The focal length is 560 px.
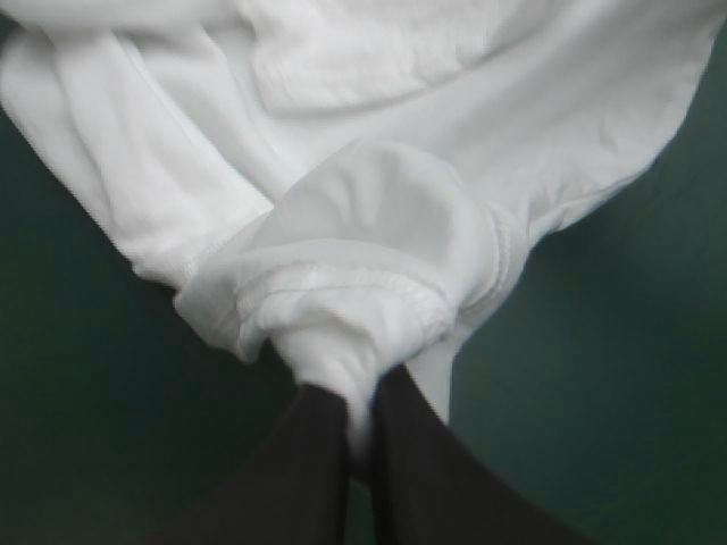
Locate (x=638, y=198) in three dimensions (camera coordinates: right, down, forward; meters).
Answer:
(0.158, -0.026, 0.320)

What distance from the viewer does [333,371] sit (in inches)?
4.06

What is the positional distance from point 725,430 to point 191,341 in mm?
283

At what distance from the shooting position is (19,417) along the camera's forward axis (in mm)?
283

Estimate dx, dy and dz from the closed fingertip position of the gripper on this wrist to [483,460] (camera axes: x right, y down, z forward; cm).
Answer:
(6.2, 7.9, 16.8)

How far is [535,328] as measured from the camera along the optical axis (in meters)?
0.303

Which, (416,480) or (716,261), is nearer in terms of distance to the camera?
(416,480)

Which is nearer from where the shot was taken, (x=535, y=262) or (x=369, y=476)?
(x=369, y=476)

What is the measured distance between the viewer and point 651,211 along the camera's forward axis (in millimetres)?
318

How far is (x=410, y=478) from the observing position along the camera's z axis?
0.237 ft

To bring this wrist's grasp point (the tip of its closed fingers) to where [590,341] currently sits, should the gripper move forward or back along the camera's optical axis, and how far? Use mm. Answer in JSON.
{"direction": "forward", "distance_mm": 183}

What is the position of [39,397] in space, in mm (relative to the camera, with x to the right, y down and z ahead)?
(-160, 77, 285)

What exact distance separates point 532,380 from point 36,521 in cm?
25.5

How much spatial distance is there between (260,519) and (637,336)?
291mm

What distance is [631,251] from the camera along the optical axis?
1.028ft

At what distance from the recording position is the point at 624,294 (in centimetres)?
30.9

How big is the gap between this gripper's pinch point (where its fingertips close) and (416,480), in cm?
4.9

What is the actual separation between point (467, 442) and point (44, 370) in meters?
0.218

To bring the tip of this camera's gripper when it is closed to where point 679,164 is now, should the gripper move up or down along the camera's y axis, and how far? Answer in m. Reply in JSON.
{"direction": "up", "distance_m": 0.078}

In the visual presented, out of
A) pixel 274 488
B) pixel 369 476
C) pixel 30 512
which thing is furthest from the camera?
pixel 30 512

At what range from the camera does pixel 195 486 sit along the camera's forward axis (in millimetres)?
280

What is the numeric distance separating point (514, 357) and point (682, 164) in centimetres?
15.0

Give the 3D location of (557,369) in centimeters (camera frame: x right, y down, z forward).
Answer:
(10.5, 6.6, 29.9)

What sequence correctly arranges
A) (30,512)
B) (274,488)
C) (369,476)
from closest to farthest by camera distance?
(274,488), (369,476), (30,512)

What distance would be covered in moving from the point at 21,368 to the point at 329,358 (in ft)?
0.817

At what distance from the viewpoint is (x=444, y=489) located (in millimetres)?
69

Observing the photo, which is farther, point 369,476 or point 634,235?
point 634,235
